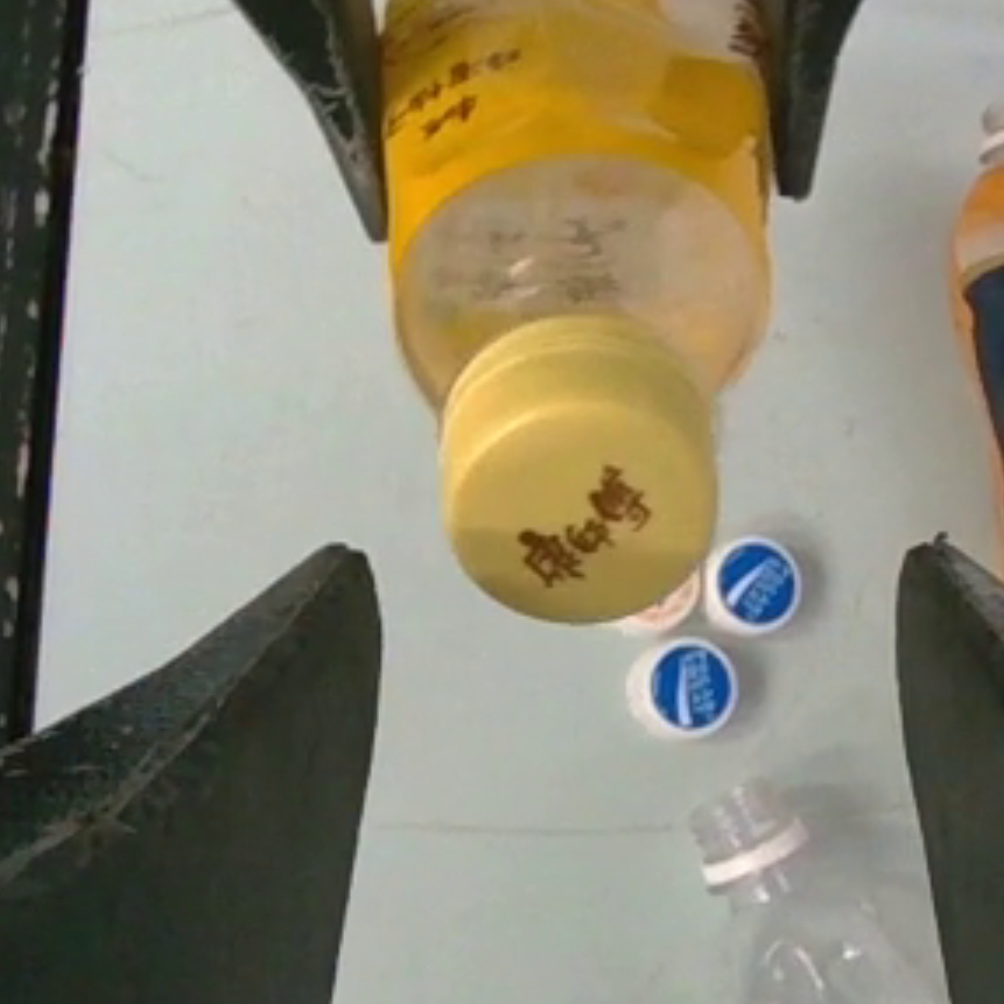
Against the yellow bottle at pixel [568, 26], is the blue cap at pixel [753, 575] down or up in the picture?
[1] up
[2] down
[2] down
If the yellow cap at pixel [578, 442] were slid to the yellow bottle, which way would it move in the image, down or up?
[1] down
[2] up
[2] up
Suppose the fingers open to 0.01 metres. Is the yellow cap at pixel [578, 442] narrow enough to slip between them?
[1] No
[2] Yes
[1] No
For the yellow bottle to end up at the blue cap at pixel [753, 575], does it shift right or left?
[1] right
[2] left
[1] right
